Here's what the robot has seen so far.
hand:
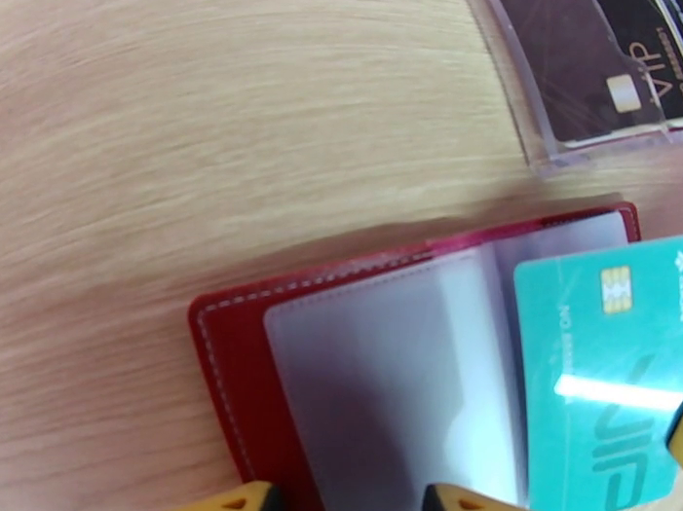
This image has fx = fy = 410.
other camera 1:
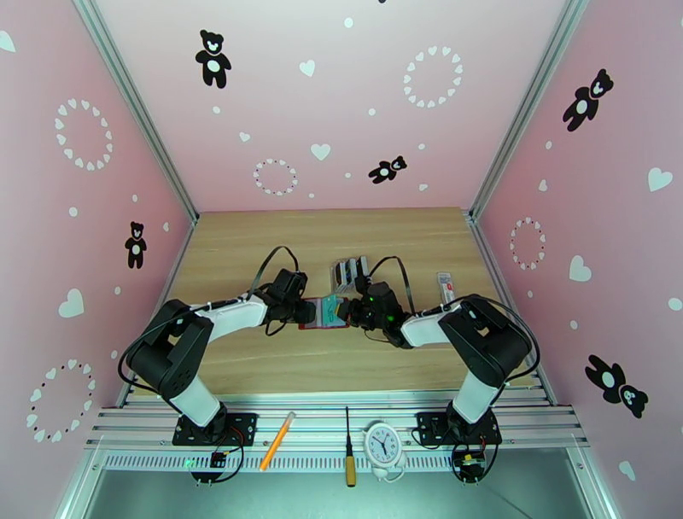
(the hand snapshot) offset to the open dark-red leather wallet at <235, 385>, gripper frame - 1.1 inches to the left, 1.1 inches up and 0.4 inches forward
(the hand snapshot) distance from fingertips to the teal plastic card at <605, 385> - 2.8 inches
